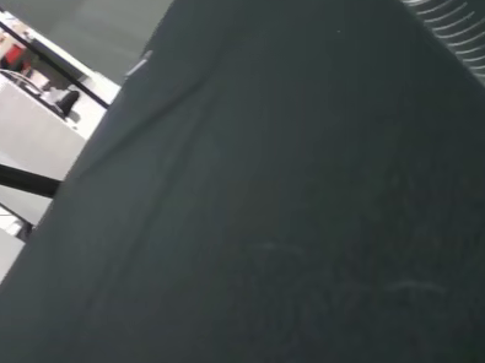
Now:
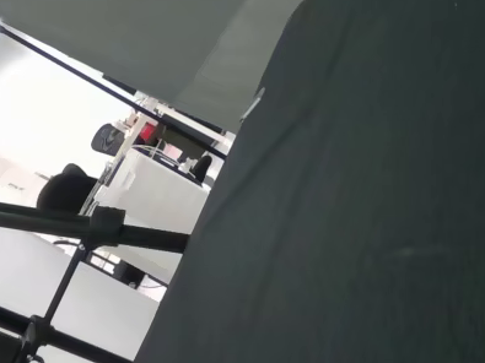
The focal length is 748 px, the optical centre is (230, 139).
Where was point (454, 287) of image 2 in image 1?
[302, 284]
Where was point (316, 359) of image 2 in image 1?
[179, 324]
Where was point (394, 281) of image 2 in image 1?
[255, 269]
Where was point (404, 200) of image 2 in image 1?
[272, 200]
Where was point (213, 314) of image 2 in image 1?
[81, 266]
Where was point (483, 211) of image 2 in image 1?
[333, 226]
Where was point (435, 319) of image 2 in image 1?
[283, 307]
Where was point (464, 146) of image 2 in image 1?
[327, 166]
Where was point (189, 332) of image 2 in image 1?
[55, 279]
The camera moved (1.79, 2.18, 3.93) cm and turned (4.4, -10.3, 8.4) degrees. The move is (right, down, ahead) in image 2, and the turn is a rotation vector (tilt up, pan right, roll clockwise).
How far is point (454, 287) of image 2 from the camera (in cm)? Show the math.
Match in image 1: (302, 284)
Lens distortion: small
With the camera's turn undone = (302, 284) rotated by (-4.4, 10.3, -8.4) degrees = (470, 328)
Disparity in y = 328 − 287 = 41 px
Pixels from centre = 328 − 139 = 189 px
Depth = (focal length × move down − pixels from centre × move ahead) / disparity = (748 × 2.18 − 189 × 3.93) / 41 = (1630.64 − 742.77) / 41 = 887.87 / 41 = 21.7 cm
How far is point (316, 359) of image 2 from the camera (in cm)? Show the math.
Match in image 1: (179, 324)
Lens distortion: small
With the camera's turn undone = (179, 324) rotated by (-4.4, 10.3, -8.4) degrees = (347, 383)
Disparity in x = 347 − 316 = 31 px
Pixels from centre = 347 − 230 = 117 px
Depth = (focal length × move right − pixels from centre × move ahead) / disparity = (748 × 1.79 − 117 × 3.93) / 31 = (1338.92 − 459.81) / 31 = 879.11 / 31 = 28.4 cm
